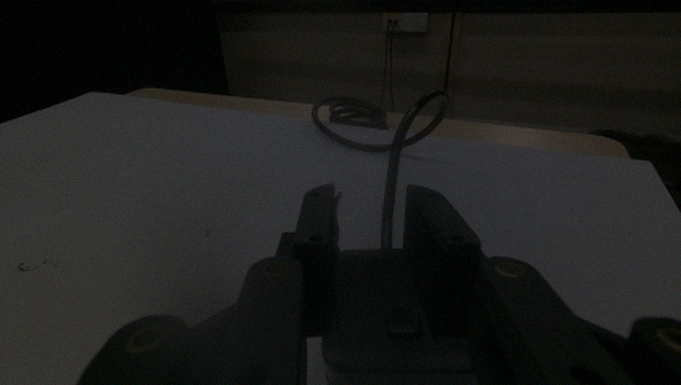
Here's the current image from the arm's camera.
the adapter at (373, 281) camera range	0.145 m.
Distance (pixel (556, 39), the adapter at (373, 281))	1.387 m.
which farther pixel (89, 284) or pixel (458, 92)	Pixel (458, 92).
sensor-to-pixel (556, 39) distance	1.185 m.
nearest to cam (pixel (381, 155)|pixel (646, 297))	Pixel (646, 297).
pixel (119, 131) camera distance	0.455 m.
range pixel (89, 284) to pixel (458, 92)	1.411 m.
